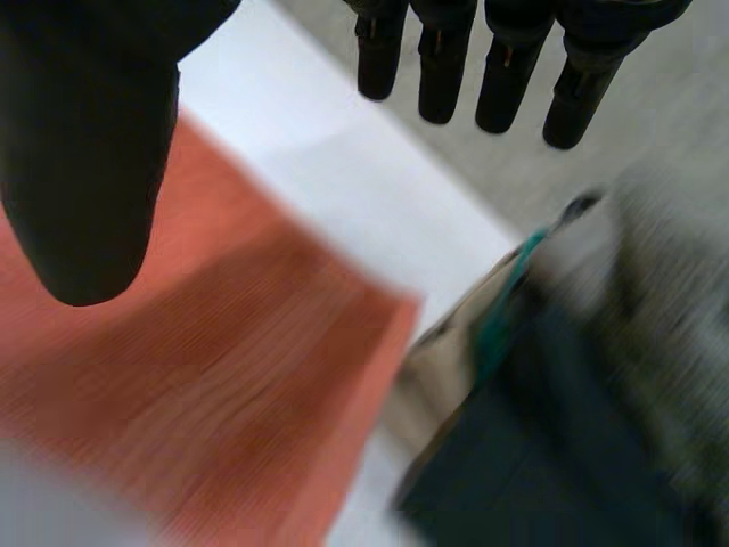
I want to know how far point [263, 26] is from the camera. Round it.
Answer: 20 in.
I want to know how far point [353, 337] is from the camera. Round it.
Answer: 10 in.
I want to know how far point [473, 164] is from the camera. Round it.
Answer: 23 in.
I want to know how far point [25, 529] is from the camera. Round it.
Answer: 5 in.
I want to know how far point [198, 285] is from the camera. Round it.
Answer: 9 in.
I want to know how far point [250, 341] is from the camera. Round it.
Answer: 9 in.
